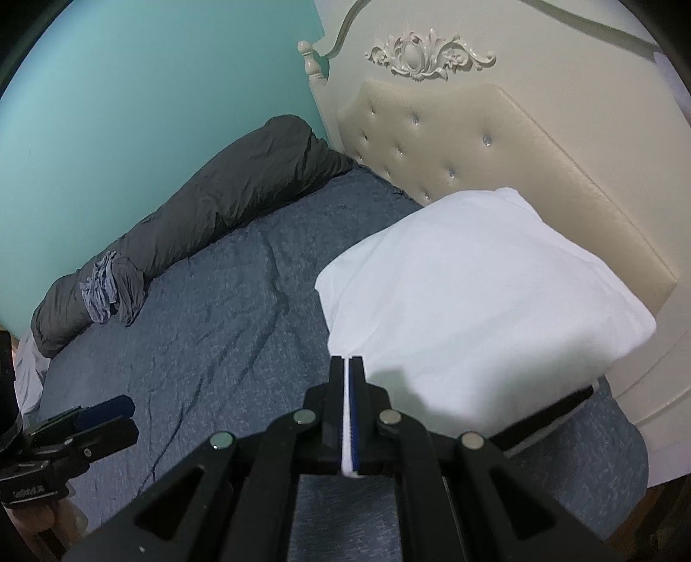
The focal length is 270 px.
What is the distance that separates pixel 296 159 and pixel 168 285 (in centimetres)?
63.4

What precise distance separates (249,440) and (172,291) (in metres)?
0.887

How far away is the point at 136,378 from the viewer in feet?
1.781

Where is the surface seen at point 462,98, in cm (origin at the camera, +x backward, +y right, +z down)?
(-34.7, 20.2, -34.9)

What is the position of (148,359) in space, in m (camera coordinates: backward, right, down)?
(-0.583, -0.556, 0.175)

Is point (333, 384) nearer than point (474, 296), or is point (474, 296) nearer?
point (333, 384)

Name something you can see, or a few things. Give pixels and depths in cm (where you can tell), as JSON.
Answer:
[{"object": "teal wall", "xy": [151, 100]}, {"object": "white shirt", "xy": [475, 311], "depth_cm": 13.6}]

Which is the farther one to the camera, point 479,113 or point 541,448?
point 479,113

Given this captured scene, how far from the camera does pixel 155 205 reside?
905 millimetres

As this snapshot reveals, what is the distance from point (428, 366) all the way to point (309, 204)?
0.828 metres

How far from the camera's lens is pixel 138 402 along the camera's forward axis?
1.597ft

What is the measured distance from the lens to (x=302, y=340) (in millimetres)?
505

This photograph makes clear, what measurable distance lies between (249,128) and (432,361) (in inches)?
46.54

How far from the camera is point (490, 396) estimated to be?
0.344 feet

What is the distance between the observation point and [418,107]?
463mm

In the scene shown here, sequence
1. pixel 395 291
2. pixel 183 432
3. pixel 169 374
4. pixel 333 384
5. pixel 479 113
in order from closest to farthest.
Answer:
pixel 333 384, pixel 395 291, pixel 479 113, pixel 183 432, pixel 169 374

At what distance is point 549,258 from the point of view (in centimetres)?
14.0

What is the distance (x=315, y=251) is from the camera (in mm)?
681
